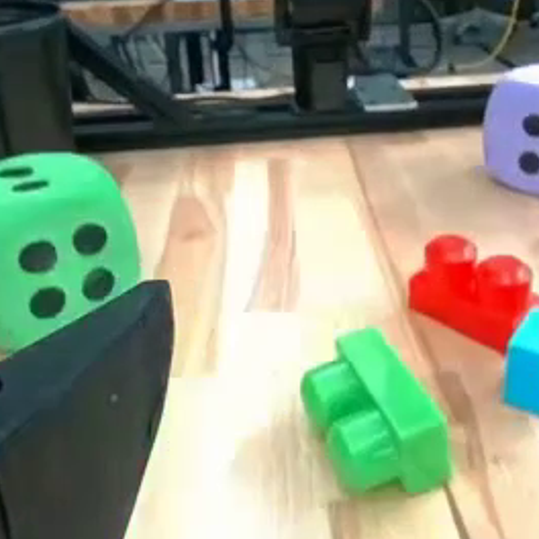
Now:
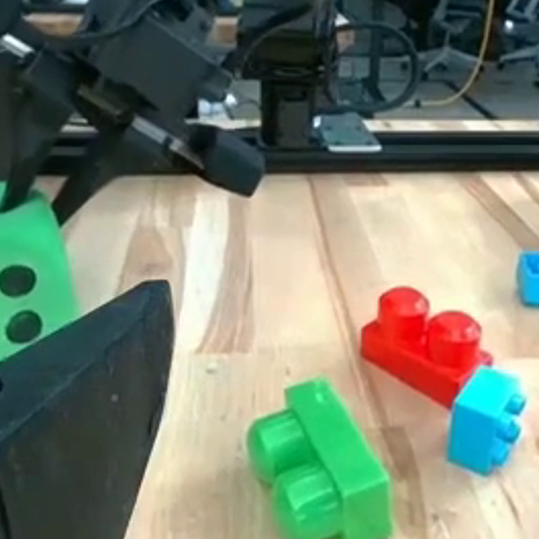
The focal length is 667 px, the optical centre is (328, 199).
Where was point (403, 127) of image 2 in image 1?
[438, 83]
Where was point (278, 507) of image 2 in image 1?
[335, 453]
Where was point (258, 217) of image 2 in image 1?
[297, 180]
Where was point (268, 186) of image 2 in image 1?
[305, 150]
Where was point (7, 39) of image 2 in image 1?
moved
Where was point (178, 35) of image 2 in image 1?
moved
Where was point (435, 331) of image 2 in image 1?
[485, 276]
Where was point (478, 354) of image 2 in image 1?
[530, 296]
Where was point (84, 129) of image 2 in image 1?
[118, 107]
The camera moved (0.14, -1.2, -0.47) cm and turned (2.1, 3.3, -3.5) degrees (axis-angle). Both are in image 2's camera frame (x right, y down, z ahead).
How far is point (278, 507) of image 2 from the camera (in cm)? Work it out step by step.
Match in image 1: (335, 453)
Lens distortion: small
With the camera's turn undone = (335, 453) rotated by (-2.1, -3.3, 3.5) degrees = (280, 481)
Shift in y = 481 - 507 = -26 px
Pixels from centre = 481 - 199 = 282 px
Depth = (focal length · move down - pixels from centre · move ahead) / shift = (667 · (-1.2) - 282 · (-0.47)) / (-26) = (-800.4 - (-132.54)) / (-26) = -667.86 / (-26) = 25.7 cm
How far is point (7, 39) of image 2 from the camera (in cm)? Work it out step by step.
Match in image 1: it moved, so can't triangulate
Depth ≈ 30.6 cm
